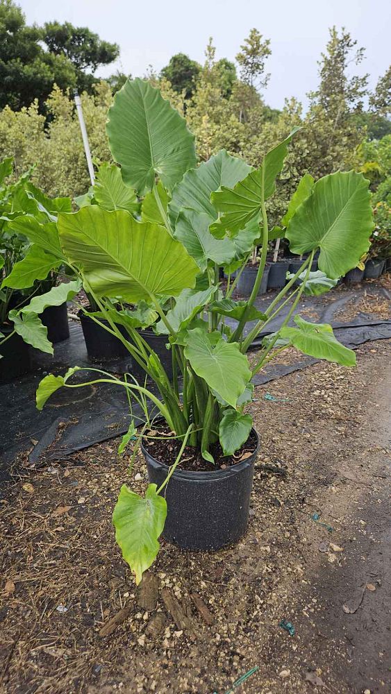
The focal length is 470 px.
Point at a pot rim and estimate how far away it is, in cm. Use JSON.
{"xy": [208, 472], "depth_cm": 151.7}
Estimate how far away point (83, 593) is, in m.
1.554
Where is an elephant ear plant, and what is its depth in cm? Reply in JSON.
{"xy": [196, 294], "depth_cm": 141.2}
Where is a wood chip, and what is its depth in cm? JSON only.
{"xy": [177, 612], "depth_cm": 148.6}
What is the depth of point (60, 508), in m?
1.916
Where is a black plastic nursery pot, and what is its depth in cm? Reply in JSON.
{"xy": [205, 503], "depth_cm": 158.2}
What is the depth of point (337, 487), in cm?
205.9
